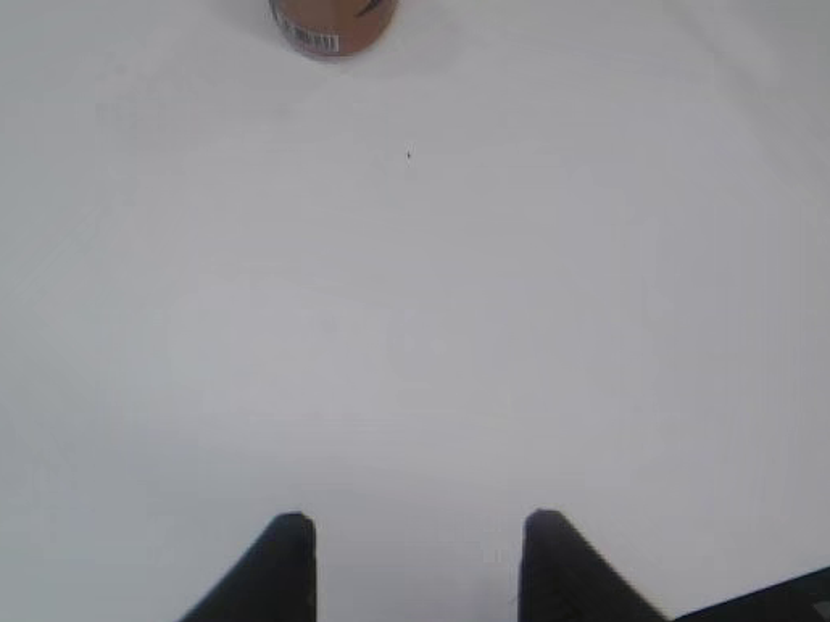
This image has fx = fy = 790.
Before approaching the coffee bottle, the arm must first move 3.7 centimetres to the left and 8.3 centimetres up.
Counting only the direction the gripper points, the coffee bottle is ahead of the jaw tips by 25.1 centimetres.
